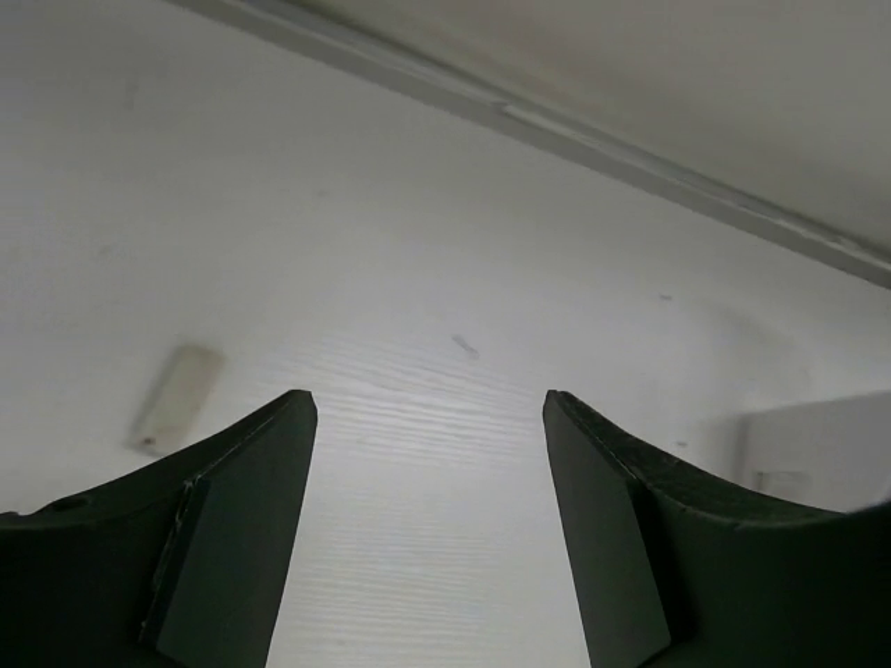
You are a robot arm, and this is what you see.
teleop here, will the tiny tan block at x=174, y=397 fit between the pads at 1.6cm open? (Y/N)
N.
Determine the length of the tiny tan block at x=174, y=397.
5.7cm.
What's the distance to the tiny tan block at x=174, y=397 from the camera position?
26.8cm.
